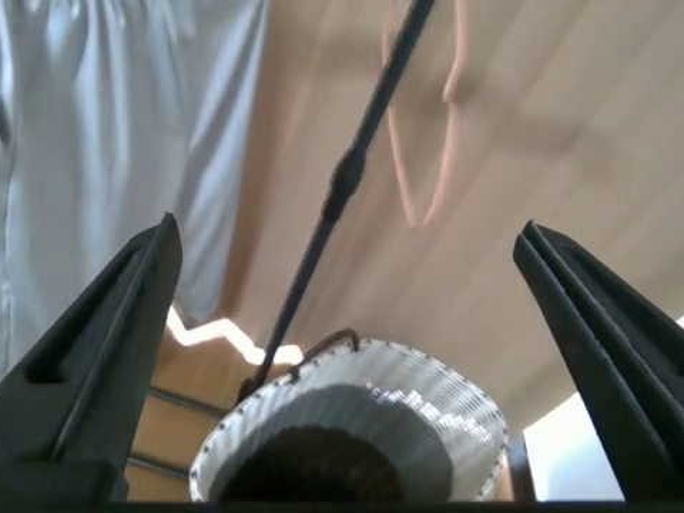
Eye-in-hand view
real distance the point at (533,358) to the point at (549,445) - 22cm
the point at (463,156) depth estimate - 83cm
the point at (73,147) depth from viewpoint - 47cm
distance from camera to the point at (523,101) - 75cm
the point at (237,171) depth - 74cm
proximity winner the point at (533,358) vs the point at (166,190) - the point at (166,190)
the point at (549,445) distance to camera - 119cm
